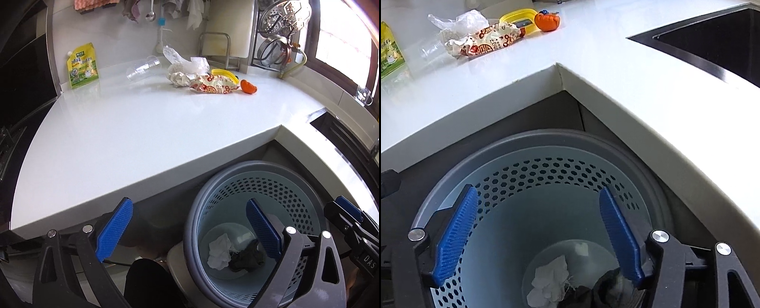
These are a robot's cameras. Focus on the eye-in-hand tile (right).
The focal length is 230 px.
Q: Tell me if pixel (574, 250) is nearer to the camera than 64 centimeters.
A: yes
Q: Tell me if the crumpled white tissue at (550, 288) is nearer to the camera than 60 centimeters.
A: yes
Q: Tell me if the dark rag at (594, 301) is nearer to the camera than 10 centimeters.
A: no
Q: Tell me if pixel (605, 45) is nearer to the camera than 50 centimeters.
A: yes
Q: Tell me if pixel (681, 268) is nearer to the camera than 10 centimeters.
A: yes
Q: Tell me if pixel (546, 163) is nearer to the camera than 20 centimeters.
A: no
